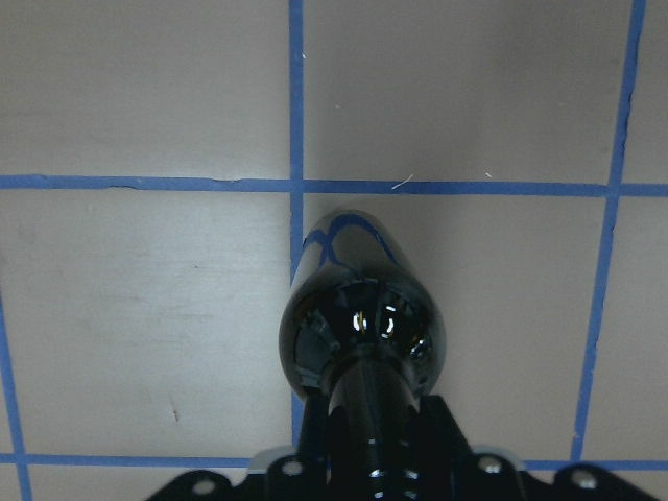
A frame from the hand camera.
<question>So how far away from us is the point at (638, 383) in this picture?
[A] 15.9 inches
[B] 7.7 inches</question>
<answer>[A]</answer>
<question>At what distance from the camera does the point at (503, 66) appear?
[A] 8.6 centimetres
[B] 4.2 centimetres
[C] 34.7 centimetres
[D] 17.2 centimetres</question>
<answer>[C]</answer>
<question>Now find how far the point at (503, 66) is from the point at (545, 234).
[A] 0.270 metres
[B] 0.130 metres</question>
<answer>[B]</answer>
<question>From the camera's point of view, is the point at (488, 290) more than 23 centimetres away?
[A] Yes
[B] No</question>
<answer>[A]</answer>
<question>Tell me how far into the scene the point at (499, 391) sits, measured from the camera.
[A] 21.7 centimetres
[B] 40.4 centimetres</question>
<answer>[B]</answer>
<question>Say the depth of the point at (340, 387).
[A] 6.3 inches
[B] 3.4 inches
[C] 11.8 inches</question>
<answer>[A]</answer>
